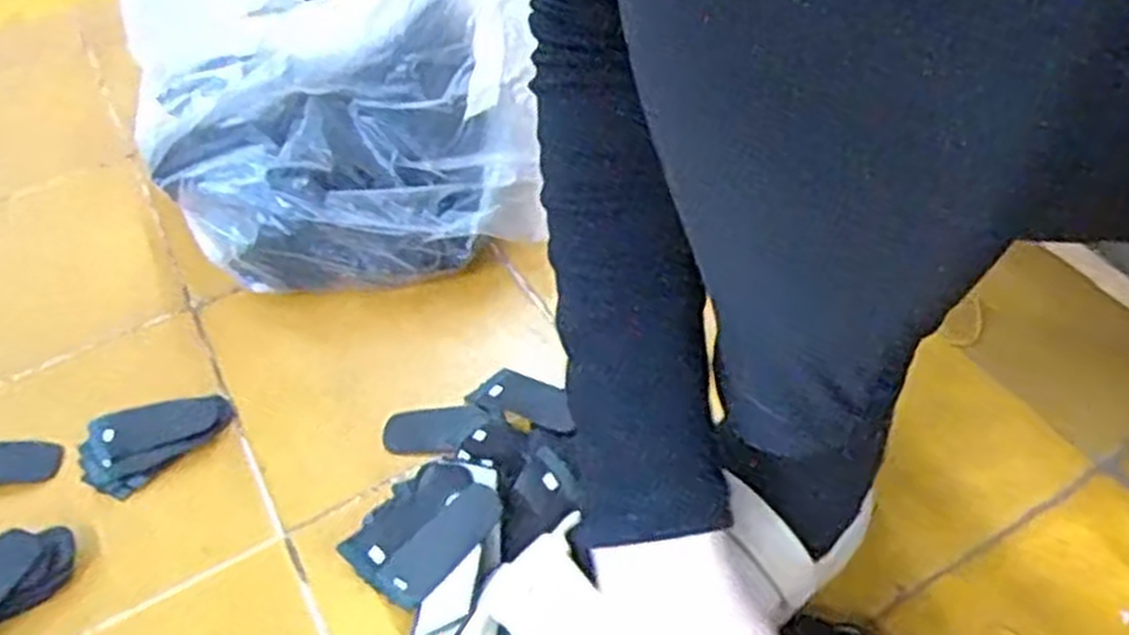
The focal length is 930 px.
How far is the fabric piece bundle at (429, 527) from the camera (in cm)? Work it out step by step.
Opposite edges: (368, 586), (484, 470)
Physical span ~ 8.7 cm
Apparent span = sqrt((484 - 368)**2 + (586 - 470)**2) = 164 px
Distance = focal length * physical span / apparent span = 930 * 8.7 / 164 = 49.3 cm
